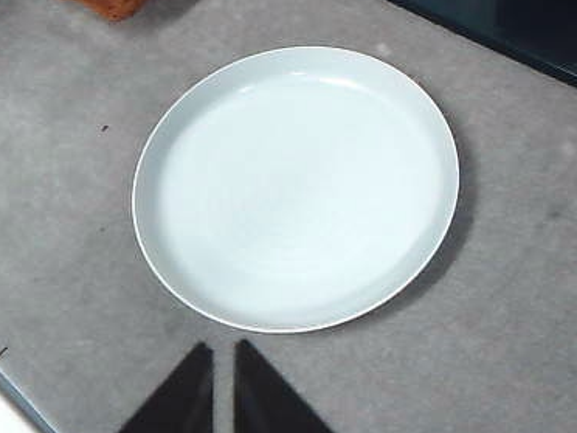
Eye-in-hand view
Now find how far the plate at column 297, row 188 is from point column 270, row 11. No need to be exact. (Use "absent" if it's out of view.)
=> 14 cm
How far is point column 289, row 160 from me, looking through this camera? No need to be exact.
=> 42 cm
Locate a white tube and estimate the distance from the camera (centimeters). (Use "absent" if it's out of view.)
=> absent
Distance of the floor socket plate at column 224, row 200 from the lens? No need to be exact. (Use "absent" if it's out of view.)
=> absent
